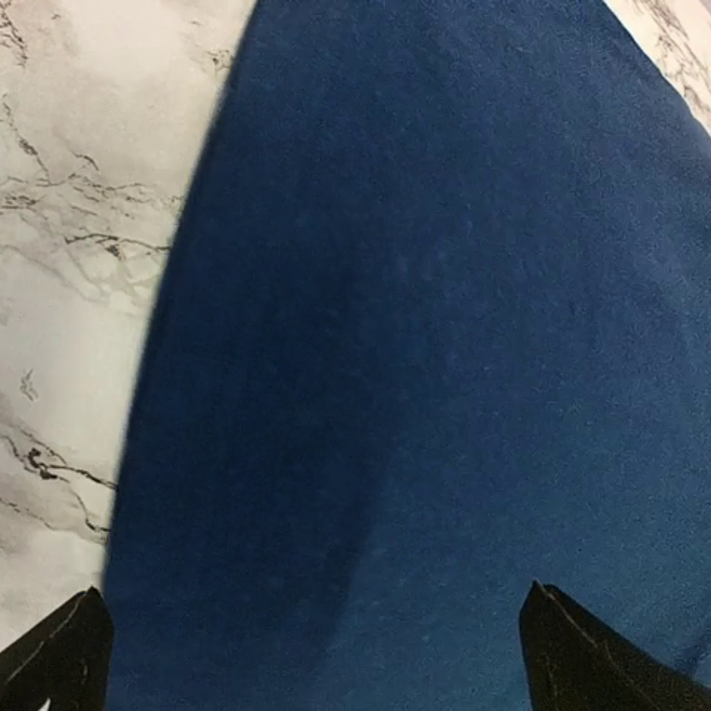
For alignment with the navy cloth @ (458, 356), how much vertical motion in the tool frame does the gripper need in m? 0.026 m up
From the wrist camera, does the navy cloth show up left or right of the gripper? Right
From the tips of the fingers, how far forward along the approach axis is the navy cloth in m? About 0.078 m
